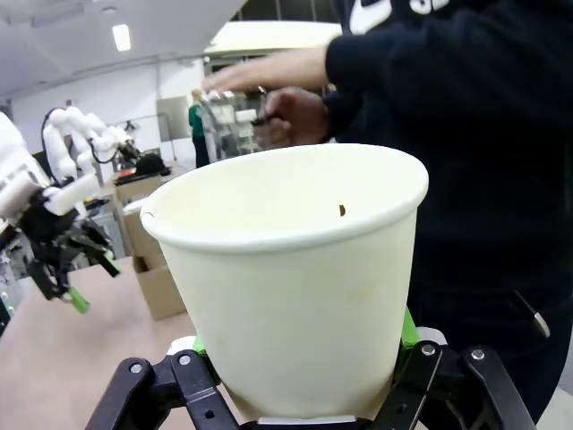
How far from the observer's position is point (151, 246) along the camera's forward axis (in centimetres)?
57.4

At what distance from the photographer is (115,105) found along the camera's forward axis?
536.3 centimetres

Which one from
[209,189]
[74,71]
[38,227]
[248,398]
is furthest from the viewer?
[74,71]

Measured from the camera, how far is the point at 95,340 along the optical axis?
45.5 centimetres

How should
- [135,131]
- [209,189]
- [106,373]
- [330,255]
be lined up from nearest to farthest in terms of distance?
1. [330,255]
2. [209,189]
3. [106,373]
4. [135,131]

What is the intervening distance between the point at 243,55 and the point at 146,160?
194.87 inches

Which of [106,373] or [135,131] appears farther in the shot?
[135,131]

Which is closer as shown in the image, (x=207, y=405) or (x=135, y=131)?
(x=207, y=405)

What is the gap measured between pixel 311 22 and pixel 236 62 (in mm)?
1800

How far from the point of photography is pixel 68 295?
0.361m

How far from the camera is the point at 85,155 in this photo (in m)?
2.322

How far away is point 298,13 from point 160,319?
696.8 centimetres

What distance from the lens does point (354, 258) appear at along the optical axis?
0.065 meters

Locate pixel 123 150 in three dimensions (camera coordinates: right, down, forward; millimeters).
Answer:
(-1094, -480, 1958)

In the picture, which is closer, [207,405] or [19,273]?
[207,405]

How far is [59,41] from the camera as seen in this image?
287.1cm

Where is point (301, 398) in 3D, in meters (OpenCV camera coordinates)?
(0.004, 0.050, 0.084)

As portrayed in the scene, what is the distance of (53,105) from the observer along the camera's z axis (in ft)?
15.872

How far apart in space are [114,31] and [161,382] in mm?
4576

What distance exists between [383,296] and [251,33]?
6.719 metres

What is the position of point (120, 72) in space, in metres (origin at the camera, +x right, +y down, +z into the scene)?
(-3.193, -2.873, 5.231)

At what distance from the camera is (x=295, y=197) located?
135mm

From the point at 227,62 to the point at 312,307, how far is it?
684.8 cm
